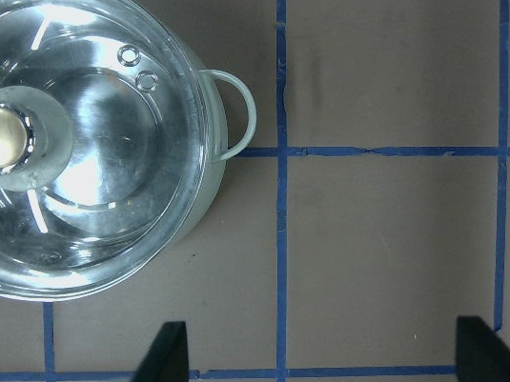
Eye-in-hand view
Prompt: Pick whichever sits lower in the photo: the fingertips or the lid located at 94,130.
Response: the fingertips

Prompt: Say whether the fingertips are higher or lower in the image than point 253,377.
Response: higher

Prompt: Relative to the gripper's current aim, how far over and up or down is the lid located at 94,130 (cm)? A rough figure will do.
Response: left by 19 cm, up by 7 cm

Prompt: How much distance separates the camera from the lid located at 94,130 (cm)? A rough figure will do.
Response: 40 cm

